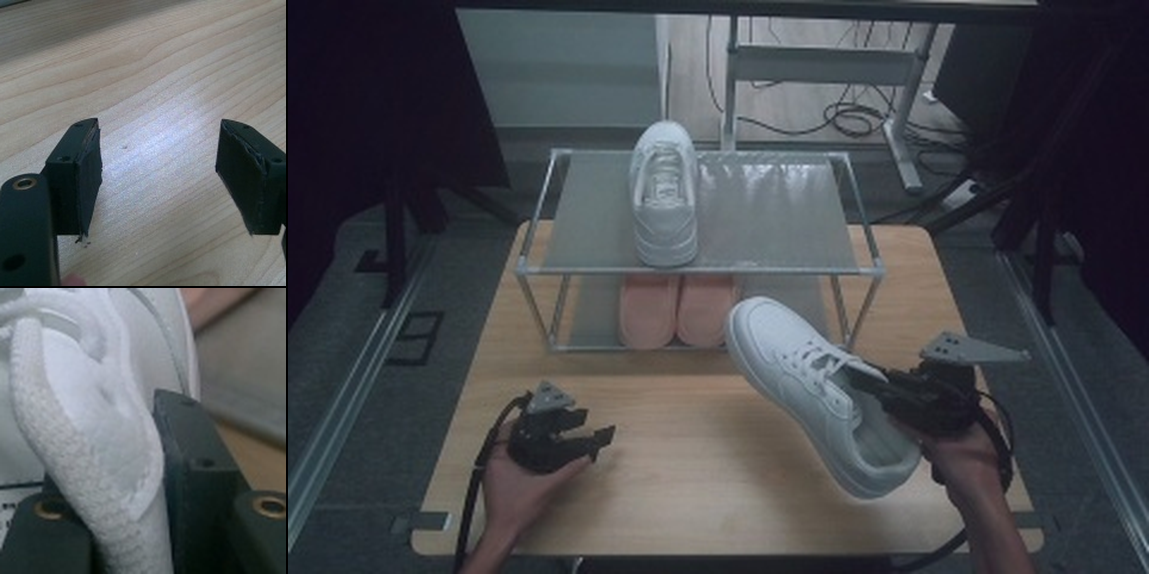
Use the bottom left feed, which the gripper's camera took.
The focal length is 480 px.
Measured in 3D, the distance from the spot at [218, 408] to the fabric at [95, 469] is 27.7 centimetres.
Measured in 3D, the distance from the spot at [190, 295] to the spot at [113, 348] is 29.8 centimetres.
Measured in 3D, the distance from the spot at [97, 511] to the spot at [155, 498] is 1.2 centimetres.
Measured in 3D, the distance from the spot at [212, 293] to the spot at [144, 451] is 32.1 centimetres.
